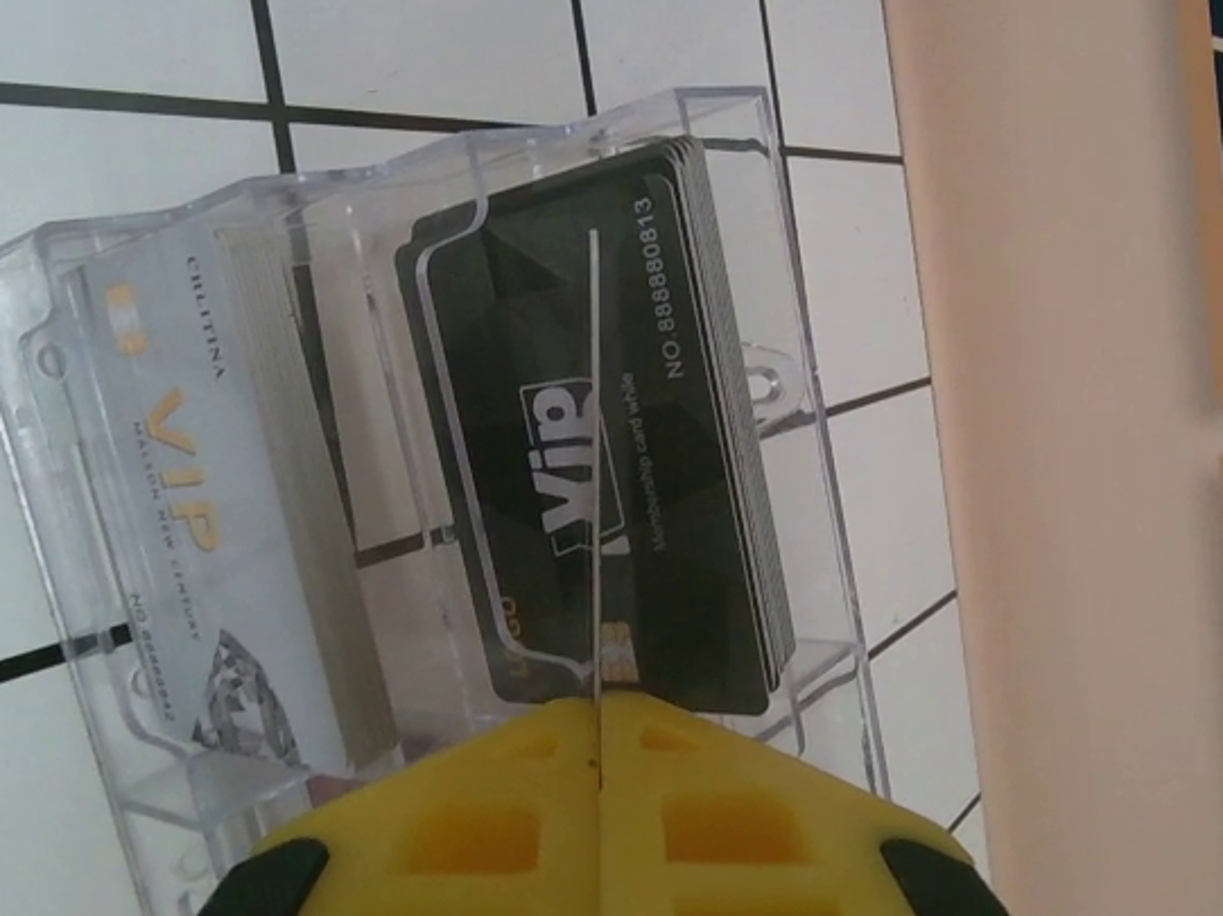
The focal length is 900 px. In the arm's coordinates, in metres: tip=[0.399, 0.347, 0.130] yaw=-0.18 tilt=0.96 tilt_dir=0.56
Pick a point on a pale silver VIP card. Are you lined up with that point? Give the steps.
Pale silver VIP card: at (197, 521)
Going straight down, the gripper lands at: (318, 687)
Error right in the image ≈ -0.013 m
Error up in the image ≈ 0.025 m
Image right, in the arm's axes = (cos(yaw), sin(yaw)) = (cos(-0.18), sin(-0.18)) = (0.984, -0.179)
Image up, in the arm's axes = (-sin(yaw), cos(yaw)) = (0.179, 0.984)
Move = error right * image right + error up * image up = -0.013 * (0.984, -0.179) + 0.025 * (0.179, 0.984) = (-0.008, 0.027) m
New position = tip + move = (0.399, 0.347) + (-0.008, 0.027) = (0.391, 0.374) m
Distance to move = sqrt((-0.008)^2 + 0.027^2) = 0.028 m
Lined up (within 0.02 m)? 0.028 >= 0.02, so no
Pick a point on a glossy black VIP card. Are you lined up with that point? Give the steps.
Glossy black VIP card: at (582, 433)
Going straight down, the gripper lands at: (318, 687)
Error right in the image ≈ 0.030 m
Error up in the image ≈ 0.038 m
Image right, in the arm's axes = (cos(yaw), sin(yaw)) = (cos(-0.18), sin(-0.18)) = (0.984, -0.179)
Image up, in the arm's axes = (-sin(yaw), cos(yaw)) = (0.179, 0.984)
Move = error right * image right + error up * image up = 0.030 * (0.984, -0.179) + 0.038 * (0.179, 0.984) = (0.036, 0.032) m
New position = tip + move = (0.399, 0.347) + (0.036, 0.032) = (0.435, 0.379) m
Distance to move = sqrt(0.036^2 + 0.032^2) = 0.048 m
Lined up (within 0.02 m)? 0.048 >= 0.02, so no
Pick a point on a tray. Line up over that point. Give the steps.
Tray: at (16, 320)
Going straight down, the gripper lands at: (318, 687)
Error right in the image ≈ -0.031 m
Error up in the image ≈ 0.061 m
Image right, in the arm's axes = (cos(yaw), sin(yaw)) = (cos(-0.18), sin(-0.18)) = (0.984, -0.179)
Image up, in the arm's axes = (-sin(yaw), cos(yaw)) = (0.179, 0.984)
Move = error right * image right + error up * image up = -0.031 * (0.984, -0.179) + 0.061 * (0.179, 0.984) = (-0.020, 0.066) m
New position = tip + move = (0.399, 0.347) + (-0.020, 0.066) = (0.379, 0.413) m
Distance to move = sqrt((-0.020)^2 + 0.066^2) = 0.069 m
Already lined up (within 0.02 m)? 0.069 >= 0.02, so no
